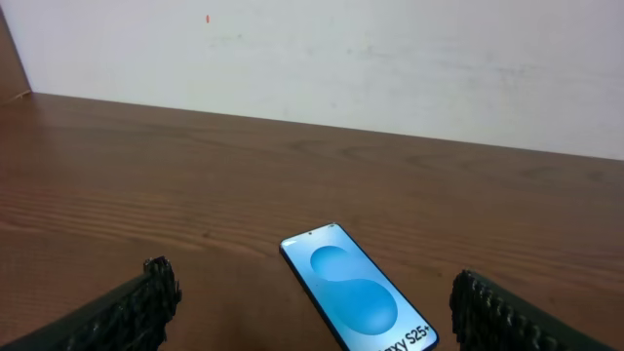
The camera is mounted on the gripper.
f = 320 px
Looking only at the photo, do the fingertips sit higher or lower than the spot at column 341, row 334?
higher
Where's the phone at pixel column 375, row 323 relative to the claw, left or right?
right
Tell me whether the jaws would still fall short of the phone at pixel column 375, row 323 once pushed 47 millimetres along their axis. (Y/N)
Y
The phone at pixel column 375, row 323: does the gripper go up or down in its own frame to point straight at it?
down
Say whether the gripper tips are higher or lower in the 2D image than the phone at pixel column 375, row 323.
higher
